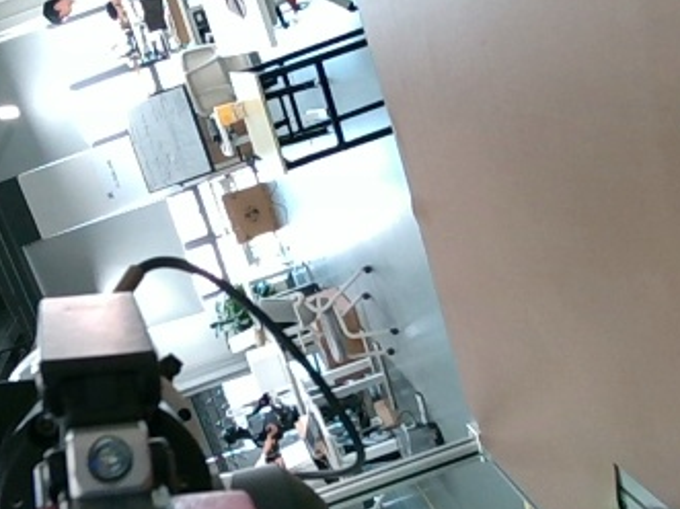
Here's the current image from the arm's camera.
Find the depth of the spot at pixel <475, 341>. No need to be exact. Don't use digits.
One hundred forty-four centimetres.
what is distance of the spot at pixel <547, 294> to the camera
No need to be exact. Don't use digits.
One hundred seven centimetres.
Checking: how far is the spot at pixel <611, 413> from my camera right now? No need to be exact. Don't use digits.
One hundred one centimetres.
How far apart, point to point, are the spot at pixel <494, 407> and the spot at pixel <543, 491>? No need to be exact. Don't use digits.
Eighteen centimetres.
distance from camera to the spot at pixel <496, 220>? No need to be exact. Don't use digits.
One hundred sixteen centimetres.
